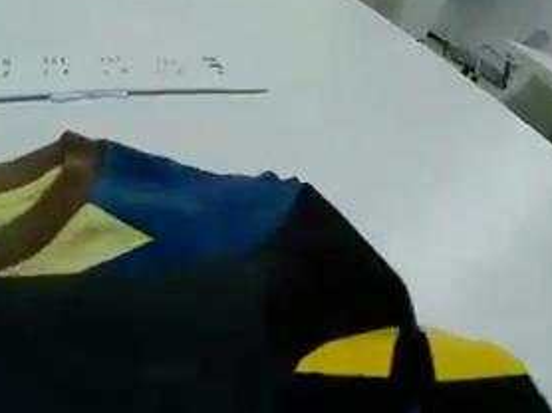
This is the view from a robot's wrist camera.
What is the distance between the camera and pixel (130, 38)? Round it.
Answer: I'd say 12 inches.
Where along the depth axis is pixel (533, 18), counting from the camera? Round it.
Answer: I'd say 141 inches.
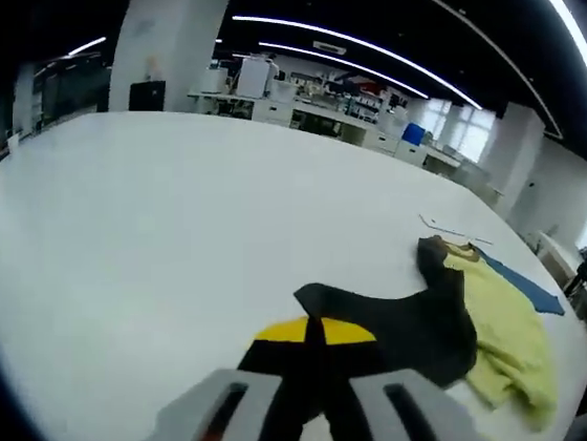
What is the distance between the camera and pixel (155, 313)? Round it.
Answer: I'd say 6 inches.
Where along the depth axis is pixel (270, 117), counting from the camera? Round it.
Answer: I'd say 80 inches.
